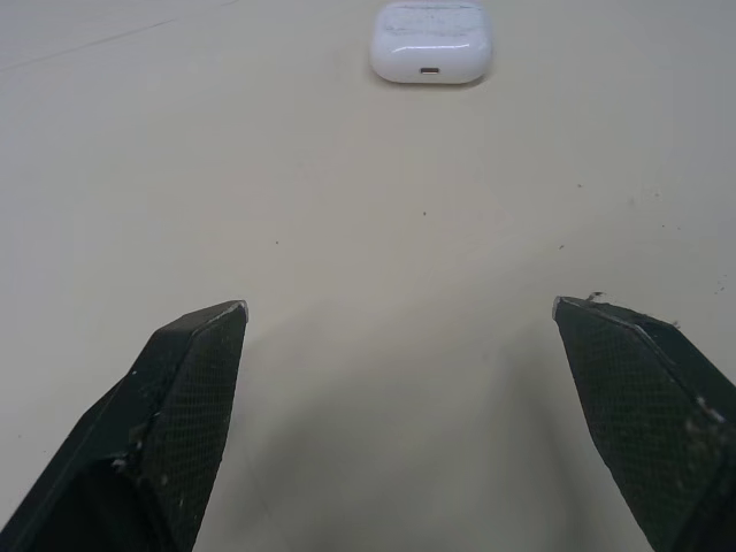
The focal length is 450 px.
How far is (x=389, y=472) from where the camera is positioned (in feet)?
0.366

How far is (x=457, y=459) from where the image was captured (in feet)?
0.369

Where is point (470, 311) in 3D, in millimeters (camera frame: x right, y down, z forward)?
(32, 10, 139)

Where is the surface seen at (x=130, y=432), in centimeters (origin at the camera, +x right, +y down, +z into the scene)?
(-3.1, 2.0, 5.8)

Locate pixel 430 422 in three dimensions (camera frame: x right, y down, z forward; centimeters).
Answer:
(1.7, 3.8, 11.9)

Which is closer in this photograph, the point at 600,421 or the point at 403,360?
the point at 600,421

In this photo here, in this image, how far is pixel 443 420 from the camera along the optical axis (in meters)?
0.120

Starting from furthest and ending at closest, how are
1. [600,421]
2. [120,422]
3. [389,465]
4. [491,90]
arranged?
[491,90], [389,465], [600,421], [120,422]

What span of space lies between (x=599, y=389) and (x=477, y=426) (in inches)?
1.65

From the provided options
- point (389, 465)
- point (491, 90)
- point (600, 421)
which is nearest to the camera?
point (600, 421)

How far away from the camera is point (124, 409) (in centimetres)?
6.1

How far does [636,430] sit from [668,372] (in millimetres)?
12

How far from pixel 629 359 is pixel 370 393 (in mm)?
69

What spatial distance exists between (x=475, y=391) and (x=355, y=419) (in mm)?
33

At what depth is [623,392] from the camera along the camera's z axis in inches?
2.92

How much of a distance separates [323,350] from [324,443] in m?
0.027

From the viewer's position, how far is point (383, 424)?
0.119 metres

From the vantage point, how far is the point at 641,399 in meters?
0.070

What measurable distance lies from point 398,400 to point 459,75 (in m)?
0.145

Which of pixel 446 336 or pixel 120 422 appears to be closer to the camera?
pixel 120 422

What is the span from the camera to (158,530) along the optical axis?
0.198ft

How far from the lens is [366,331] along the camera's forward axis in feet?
0.447

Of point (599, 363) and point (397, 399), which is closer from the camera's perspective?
point (599, 363)
